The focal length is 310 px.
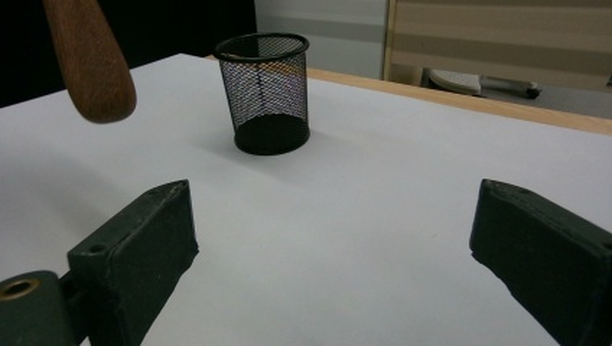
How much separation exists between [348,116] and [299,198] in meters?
0.16

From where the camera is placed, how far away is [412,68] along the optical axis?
5.749ft

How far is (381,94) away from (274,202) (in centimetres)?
25.1

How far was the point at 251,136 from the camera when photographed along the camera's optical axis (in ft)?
1.01

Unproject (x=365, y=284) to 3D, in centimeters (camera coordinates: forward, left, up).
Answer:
(19.2, -3.7, -6.9)

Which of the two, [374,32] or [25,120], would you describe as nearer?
[25,120]

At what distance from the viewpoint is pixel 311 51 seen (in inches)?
64.83

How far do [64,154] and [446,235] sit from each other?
386 millimetres

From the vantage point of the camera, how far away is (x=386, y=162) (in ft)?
0.97

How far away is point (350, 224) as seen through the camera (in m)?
0.23

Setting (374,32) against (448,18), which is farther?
(374,32)

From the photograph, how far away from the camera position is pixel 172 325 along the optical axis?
177 mm

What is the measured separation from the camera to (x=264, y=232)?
0.23m

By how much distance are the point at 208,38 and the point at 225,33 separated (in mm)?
103

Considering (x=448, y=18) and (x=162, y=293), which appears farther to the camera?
(x=448, y=18)

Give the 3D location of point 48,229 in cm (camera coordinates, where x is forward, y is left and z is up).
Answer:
(24.4, 20.2, -4.5)

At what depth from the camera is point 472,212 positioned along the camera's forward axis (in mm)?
237

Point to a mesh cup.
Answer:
[264, 92]
